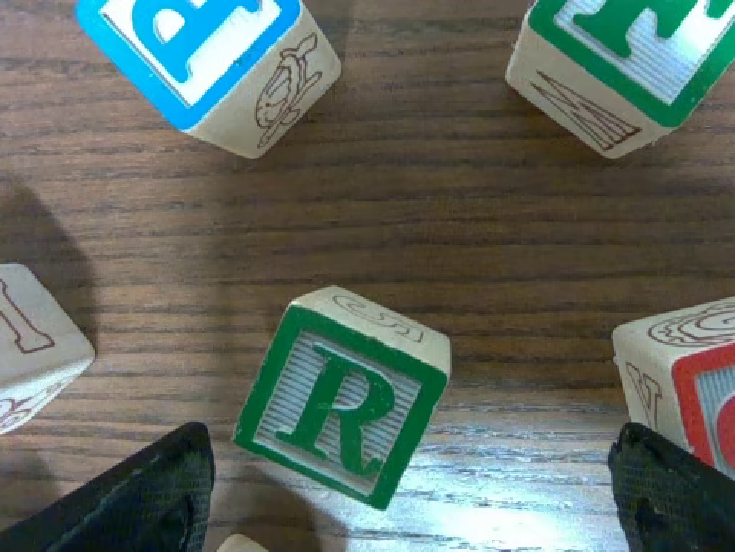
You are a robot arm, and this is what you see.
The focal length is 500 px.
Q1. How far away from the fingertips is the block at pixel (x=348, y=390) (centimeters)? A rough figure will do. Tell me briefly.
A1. Around 2 cm to the block at pixel (x=348, y=390).

